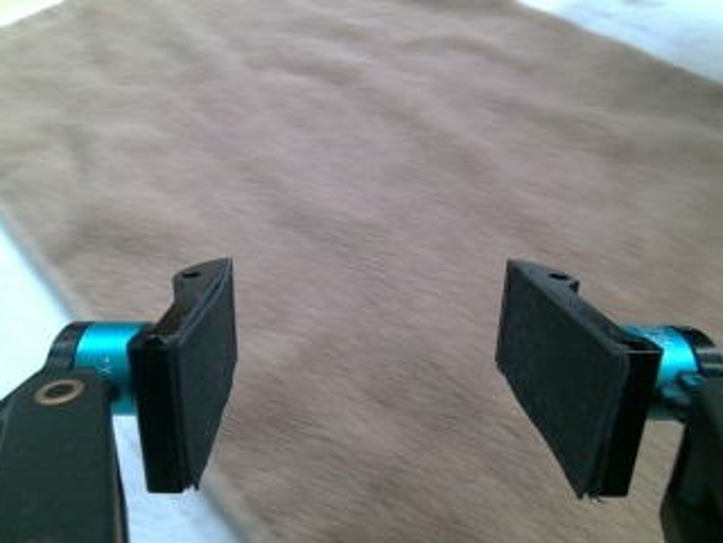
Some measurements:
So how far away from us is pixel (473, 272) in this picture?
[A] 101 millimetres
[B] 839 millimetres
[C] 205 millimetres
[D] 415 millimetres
C
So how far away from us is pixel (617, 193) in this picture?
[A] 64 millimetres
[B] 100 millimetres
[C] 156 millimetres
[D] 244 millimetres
D
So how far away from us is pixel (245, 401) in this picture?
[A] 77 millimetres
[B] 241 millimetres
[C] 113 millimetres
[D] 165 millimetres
D
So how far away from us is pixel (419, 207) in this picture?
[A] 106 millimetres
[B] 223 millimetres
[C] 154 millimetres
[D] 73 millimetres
B
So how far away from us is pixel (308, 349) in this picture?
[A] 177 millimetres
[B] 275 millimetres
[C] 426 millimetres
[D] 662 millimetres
A
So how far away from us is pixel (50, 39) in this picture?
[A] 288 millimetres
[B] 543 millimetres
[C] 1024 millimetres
A
